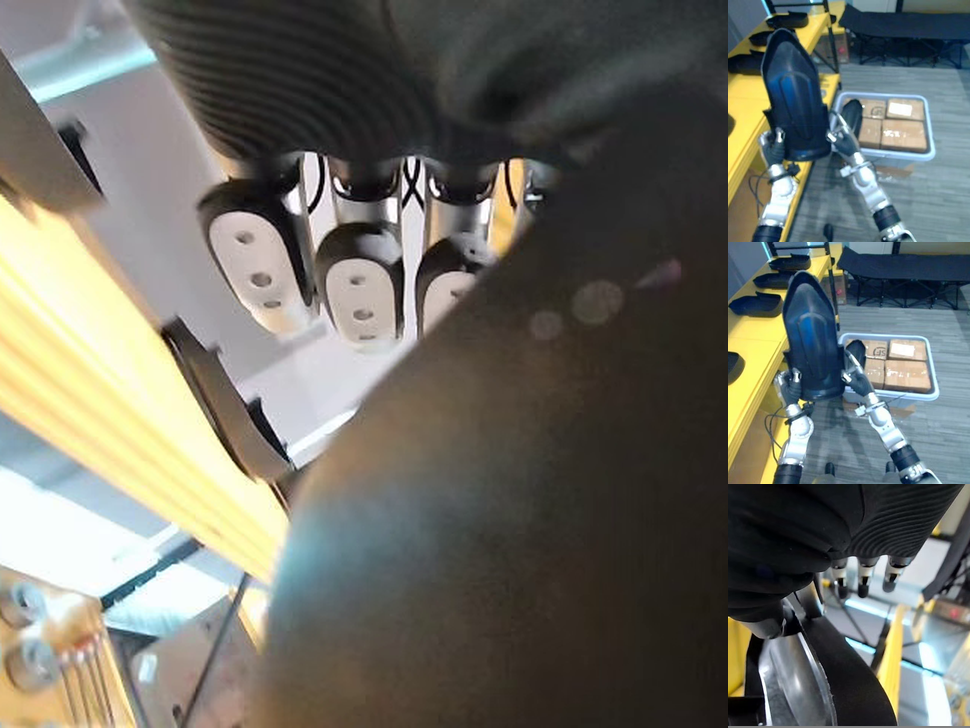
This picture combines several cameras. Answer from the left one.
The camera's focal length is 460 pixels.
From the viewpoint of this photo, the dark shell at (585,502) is 4.6 centimeters away.
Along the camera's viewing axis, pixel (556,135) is 6.0 centimeters out.
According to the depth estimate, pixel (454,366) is 6.2 centimeters from the camera.
